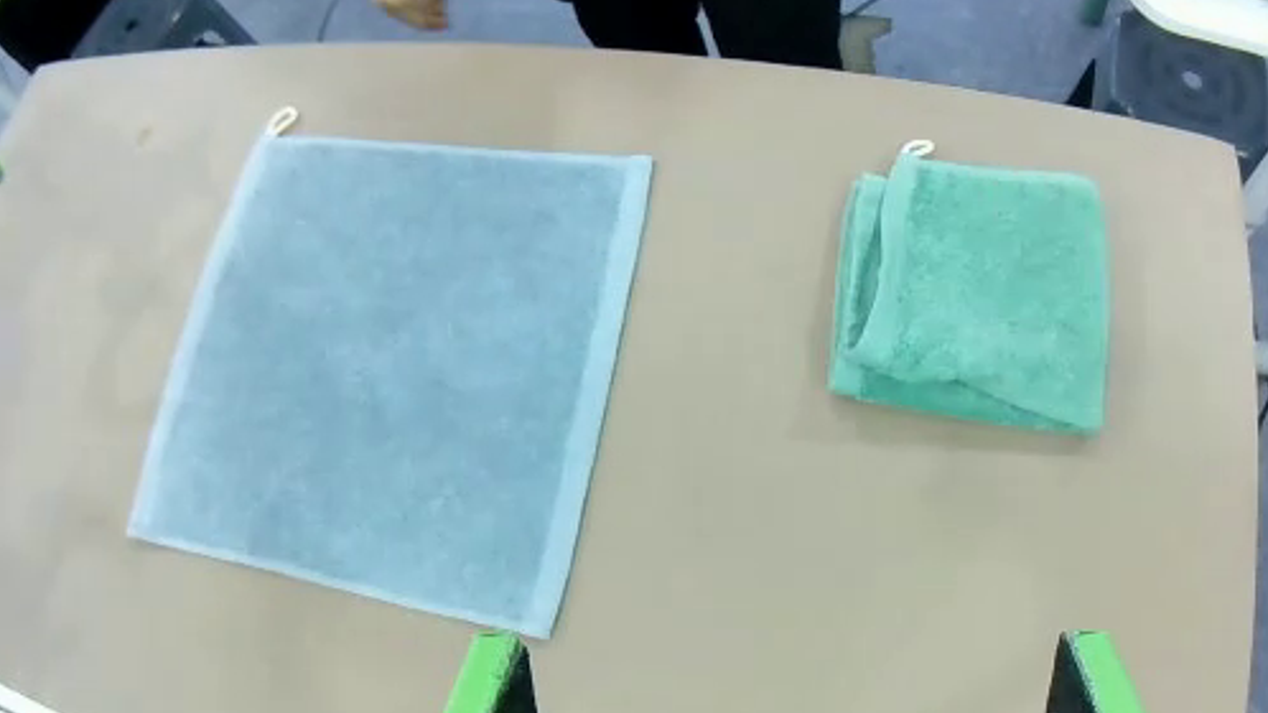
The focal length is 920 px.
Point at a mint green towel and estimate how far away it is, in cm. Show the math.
Position in the image: (976, 289)
Edge pixels: (839, 268), (1109, 303)
Span in the image = sqrt((1109 - 839)**2 + (303 - 268)**2) = 272 px
Physical span ~ 18.0 cm
Depth = focal length * physical span / span in the image = 920 * 18.0 / 272 = 60.9 cm
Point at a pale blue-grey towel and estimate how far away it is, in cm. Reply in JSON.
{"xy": [395, 365], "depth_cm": 60.1}
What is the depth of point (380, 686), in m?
0.53
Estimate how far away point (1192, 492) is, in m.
0.56
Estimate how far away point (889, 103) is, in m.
0.66
